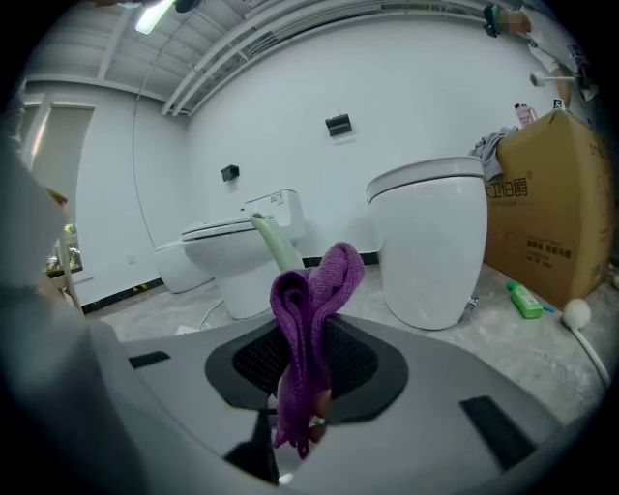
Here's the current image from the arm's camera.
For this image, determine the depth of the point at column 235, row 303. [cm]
59.0cm.
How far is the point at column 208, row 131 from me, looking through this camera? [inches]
53.0in.
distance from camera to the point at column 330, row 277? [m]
0.101m.
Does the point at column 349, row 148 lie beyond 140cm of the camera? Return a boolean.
False
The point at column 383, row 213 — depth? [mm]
389mm.
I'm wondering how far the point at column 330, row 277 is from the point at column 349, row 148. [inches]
43.9in.
